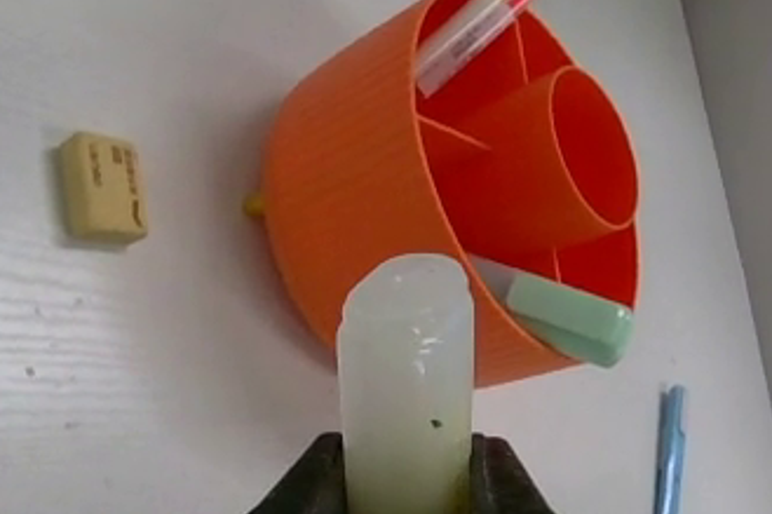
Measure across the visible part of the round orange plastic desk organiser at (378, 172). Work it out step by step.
True size ≈ 13.9 cm
Opposite edges: (263, 182), (626, 134)
Size in pixels = √((626 - 263)² + (182 - 134)²) = 366 px
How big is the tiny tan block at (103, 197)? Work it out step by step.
True size ≈ 3.4 cm
Opposite edges: (96, 135), (108, 240)
Size in pixels = √((108 - 96)² + (240 - 135)²) = 106 px
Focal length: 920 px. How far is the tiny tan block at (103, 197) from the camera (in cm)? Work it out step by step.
Depth = focal length · true size / size in pixels = 920 · 3.4 / 106 = 29.5 cm
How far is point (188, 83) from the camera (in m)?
0.344
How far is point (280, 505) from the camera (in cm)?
10.6
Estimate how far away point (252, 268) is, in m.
0.347
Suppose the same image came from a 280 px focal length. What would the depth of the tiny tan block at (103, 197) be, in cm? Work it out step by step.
Depth = focal length · true size / size in pixels = 280 · 3.4 / 106 = 9.0 cm
